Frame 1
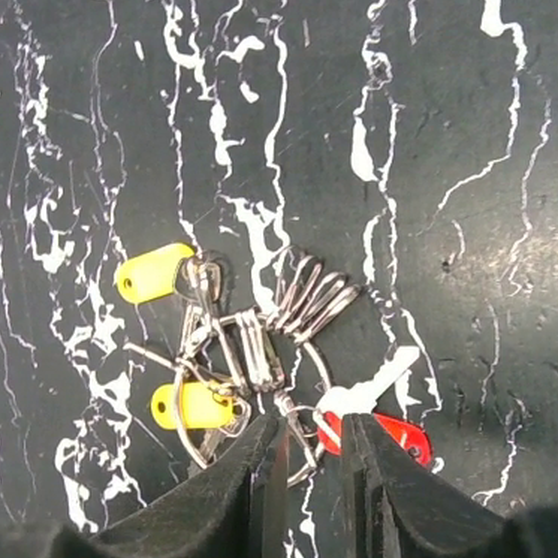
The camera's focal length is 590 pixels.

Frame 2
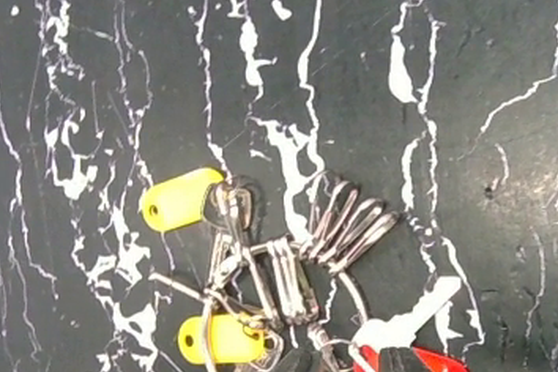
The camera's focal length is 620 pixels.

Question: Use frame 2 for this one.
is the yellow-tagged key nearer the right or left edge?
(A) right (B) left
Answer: (B) left

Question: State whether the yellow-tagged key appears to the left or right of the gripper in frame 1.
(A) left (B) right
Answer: (A) left

